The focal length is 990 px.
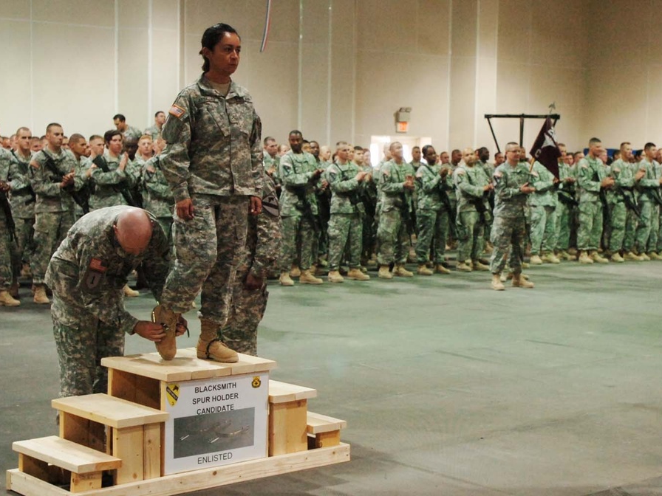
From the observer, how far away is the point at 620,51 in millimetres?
25591

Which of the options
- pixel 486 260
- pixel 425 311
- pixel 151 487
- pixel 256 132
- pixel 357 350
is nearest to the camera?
pixel 151 487

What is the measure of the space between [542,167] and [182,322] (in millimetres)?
12924

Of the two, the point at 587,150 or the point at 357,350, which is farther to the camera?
the point at 587,150

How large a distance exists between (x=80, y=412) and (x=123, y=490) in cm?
44

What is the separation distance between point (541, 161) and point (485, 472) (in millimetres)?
10634

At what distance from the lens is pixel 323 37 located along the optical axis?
20843 millimetres

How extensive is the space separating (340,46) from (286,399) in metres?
16.8

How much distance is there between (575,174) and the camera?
1809 cm

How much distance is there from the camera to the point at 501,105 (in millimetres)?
24537

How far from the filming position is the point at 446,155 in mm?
18496

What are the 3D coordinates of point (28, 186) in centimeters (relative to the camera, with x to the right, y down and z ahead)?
(-345, -70, 1123)

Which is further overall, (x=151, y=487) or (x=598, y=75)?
(x=598, y=75)

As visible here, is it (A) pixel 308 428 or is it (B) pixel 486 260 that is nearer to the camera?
(A) pixel 308 428

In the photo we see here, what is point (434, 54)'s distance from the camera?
23187mm

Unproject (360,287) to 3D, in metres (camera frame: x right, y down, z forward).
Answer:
(0.38, 0.52, 13.01)

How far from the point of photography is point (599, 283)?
13.9 m

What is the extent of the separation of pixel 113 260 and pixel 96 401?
28.1 inches

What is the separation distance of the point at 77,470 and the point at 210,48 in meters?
2.27

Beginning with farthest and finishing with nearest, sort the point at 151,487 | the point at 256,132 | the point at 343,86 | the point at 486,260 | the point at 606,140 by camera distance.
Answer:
the point at 606,140
the point at 343,86
the point at 486,260
the point at 256,132
the point at 151,487

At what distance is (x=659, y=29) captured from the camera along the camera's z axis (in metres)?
24.7

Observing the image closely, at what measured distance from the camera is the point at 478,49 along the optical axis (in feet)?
75.1

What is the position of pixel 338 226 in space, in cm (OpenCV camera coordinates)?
(10, -29, 1367)
